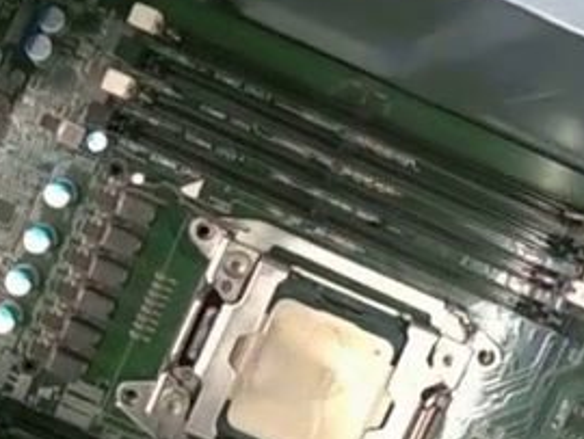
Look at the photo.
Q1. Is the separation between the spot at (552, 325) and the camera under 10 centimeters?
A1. No.

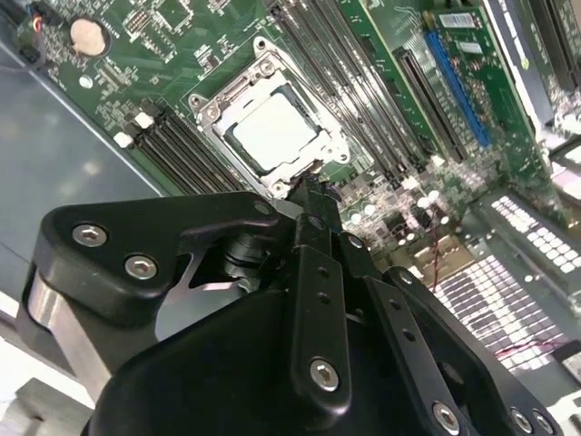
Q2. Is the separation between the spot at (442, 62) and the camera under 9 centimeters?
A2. No.

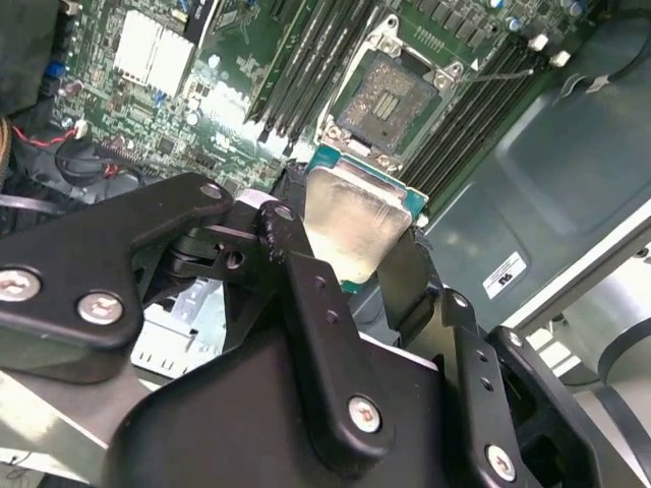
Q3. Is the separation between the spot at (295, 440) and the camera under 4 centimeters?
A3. No.

